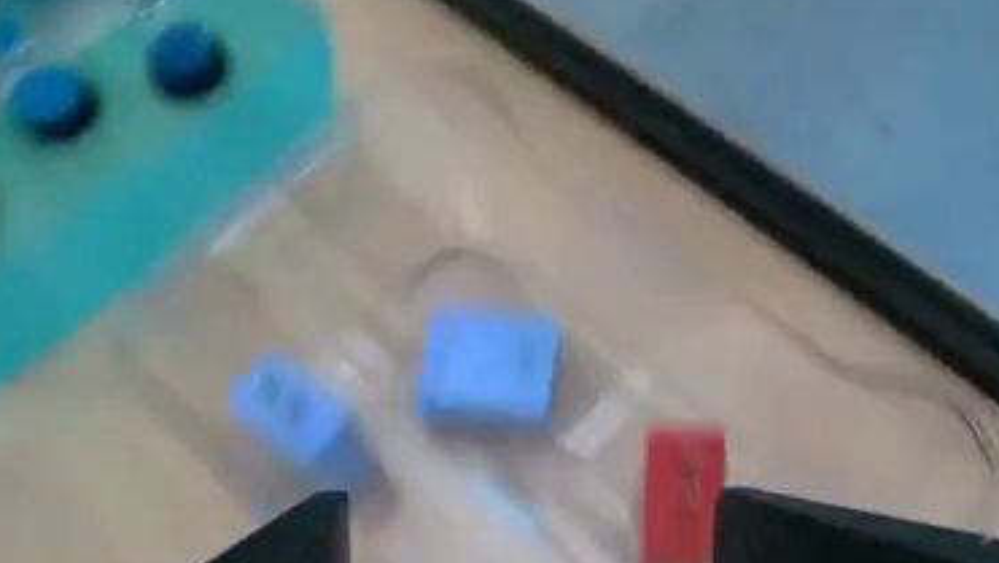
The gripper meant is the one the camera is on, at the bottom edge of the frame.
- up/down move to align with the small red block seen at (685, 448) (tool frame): down 0.075 m
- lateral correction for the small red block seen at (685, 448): right 0.067 m
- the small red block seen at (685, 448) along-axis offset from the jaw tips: 0.183 m
